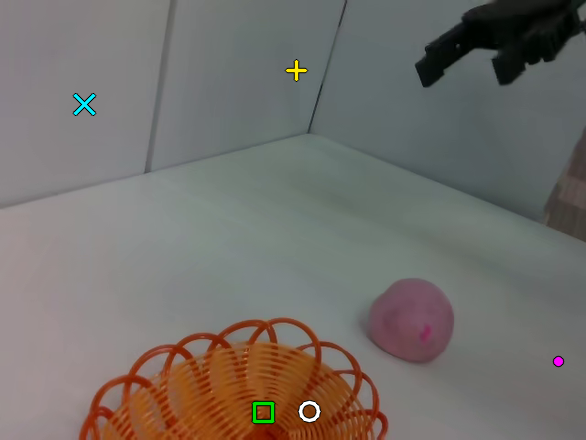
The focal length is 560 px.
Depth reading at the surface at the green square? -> Looking through the camera, the surface at the green square is about 332 mm away.
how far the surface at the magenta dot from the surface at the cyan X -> The direct distance between the surface at the magenta dot and the surface at the cyan X works out to 491 mm.
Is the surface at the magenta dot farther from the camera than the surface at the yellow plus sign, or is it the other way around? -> Between the surface at the yellow plus sign and the surface at the magenta dot, the one that lies farther from the camera is the surface at the yellow plus sign.
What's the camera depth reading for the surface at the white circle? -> The z-distance from the camera to the surface at the white circle is 339 mm.
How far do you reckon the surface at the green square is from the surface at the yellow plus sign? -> The surface at the green square and the surface at the yellow plus sign are 623 mm apart.
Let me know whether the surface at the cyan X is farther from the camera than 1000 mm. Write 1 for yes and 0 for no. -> 0
